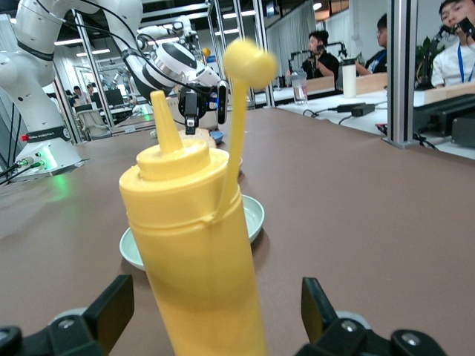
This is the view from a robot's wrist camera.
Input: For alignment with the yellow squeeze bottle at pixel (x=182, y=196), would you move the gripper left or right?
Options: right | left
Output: left
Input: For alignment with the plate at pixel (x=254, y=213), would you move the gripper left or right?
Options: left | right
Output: right
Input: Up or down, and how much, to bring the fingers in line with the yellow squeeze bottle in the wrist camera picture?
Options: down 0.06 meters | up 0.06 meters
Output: up 0.06 meters
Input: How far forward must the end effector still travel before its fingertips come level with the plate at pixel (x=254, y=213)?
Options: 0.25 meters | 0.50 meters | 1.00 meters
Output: 0.25 meters
